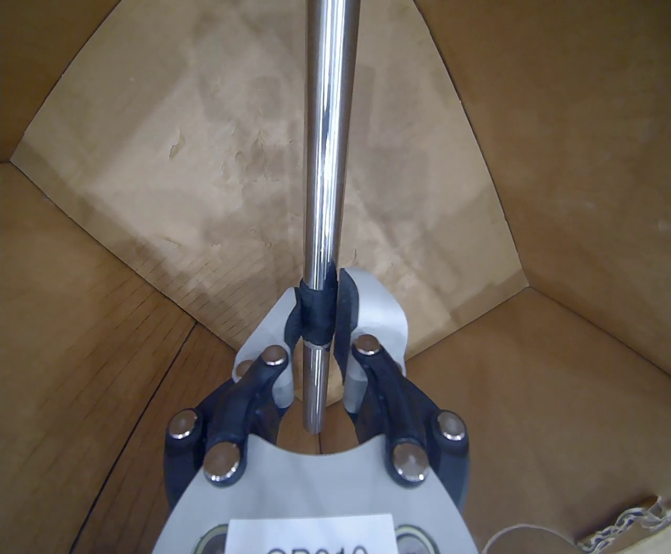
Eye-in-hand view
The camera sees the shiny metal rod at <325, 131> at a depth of 7 cm.
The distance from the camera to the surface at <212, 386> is 16 cm.
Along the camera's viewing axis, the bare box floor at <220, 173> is 14 cm out.
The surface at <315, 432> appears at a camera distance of 15 cm.
